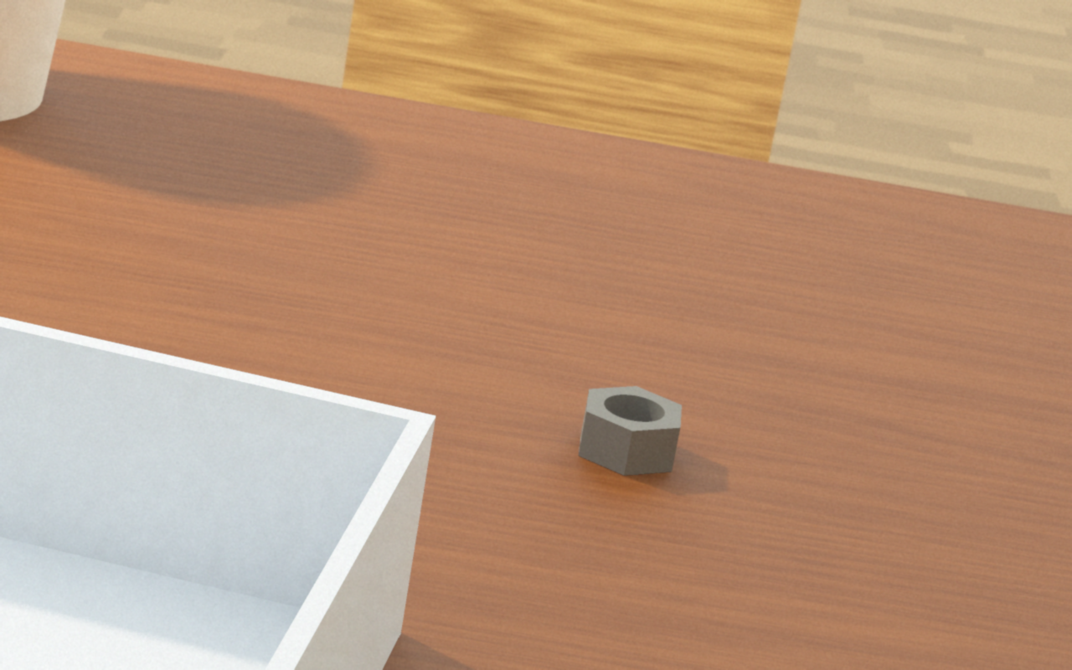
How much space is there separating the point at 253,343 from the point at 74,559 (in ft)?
0.485

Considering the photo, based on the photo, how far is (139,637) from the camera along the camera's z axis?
66.4cm

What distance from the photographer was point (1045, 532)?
79.8 cm

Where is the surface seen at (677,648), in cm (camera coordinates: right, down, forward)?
(3.4, 7.5, 70.6)

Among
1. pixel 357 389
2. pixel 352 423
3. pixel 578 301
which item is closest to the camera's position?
pixel 352 423

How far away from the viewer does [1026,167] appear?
3586mm

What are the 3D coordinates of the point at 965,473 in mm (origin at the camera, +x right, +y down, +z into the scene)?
(120, 39, 824)

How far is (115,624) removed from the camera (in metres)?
0.668

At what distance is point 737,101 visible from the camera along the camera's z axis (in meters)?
2.222

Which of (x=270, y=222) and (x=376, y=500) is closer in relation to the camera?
(x=376, y=500)

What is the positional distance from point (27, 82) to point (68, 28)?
2.583 m

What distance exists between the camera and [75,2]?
358.6 centimetres

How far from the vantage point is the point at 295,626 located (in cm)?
57.2

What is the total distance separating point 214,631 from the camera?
2.206ft

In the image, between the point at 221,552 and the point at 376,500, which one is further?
the point at 221,552

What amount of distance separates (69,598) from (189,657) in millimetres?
35

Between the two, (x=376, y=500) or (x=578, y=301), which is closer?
(x=376, y=500)

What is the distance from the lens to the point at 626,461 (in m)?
0.786

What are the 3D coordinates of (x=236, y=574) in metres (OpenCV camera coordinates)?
(-0.070, 0.056, 0.689)

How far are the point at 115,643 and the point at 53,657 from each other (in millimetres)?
16

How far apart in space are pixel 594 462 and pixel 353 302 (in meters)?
0.110

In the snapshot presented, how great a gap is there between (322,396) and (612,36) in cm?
156.1

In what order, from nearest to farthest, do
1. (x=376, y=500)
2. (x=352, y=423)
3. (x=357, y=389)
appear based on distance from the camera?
(x=376, y=500) < (x=352, y=423) < (x=357, y=389)
